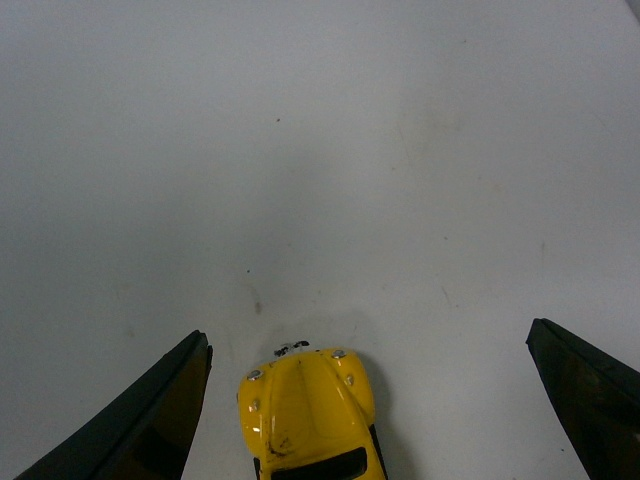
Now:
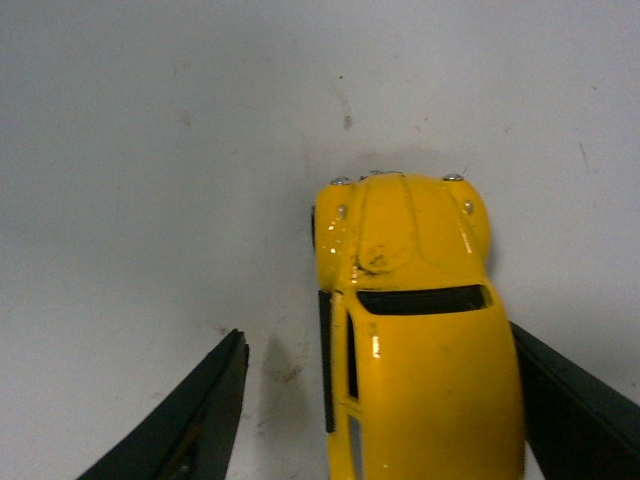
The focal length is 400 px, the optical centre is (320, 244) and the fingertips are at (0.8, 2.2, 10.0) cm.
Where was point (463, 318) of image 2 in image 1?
out of view
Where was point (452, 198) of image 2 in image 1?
[337, 376]
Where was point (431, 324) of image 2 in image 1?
out of view
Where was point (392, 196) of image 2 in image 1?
[291, 386]
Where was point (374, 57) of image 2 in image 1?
[272, 249]
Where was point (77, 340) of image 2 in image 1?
out of view
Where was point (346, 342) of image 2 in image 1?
out of view
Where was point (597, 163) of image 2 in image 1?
[457, 299]
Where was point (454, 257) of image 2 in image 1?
[341, 428]
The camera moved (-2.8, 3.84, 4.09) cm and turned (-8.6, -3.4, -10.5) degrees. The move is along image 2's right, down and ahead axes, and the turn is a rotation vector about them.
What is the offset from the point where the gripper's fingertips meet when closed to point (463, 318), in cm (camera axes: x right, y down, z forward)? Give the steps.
In image 1: out of view, so can't triangulate
Depth by eye ~ 8.4 cm
Right of the camera = (x - centre x) * depth / focal length = (463 - 320) * 8.4 / 400 = 3.0 cm
Down from the camera = (y - centre y) * depth / focal length = (318 - 244) * 8.4 / 400 = 1.6 cm
From the fingertips = (right, down, depth) - fingertips = (3.0, 1.6, 8.4) - (0.8, 2.2, 10.0) = (2.2, -0.6, -1.6) cm
Between the fingers? maybe
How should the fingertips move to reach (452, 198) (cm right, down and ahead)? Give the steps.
In image 1: (337, 376)
Lens distortion: small
With the camera's turn undone = (337, 376) rotated by (8.6, 3.4, 10.5) degrees = (342, 316)
Disparity in y = 316 - 198 = 118 px
Pixels from centre = 316 - 244 = 72 px
Depth = (focal length * move down - pixels from centre * move ahead) / disparity = (400 * 3.84 - 72 * 4.09) / 118 = (1536 - 294.48) / 118 = 1241.52 / 118 = 10.5 cm
Right of the camera = (x - centre x) * depth / focal length = (452 - 320) * 10.5 / 400 = 3.5 cm
Down from the camera = (y - centre y) * depth / focal length = (198 - 244) * 10.5 / 400 = -1.2 cm
From the fingertips = (right, down, depth) - fingertips = (3.5, -1.2, 10.5) - (0.8, 2.2, 10.0) = (2.7, -3.4, 0.5) cm
Between the fingers? no
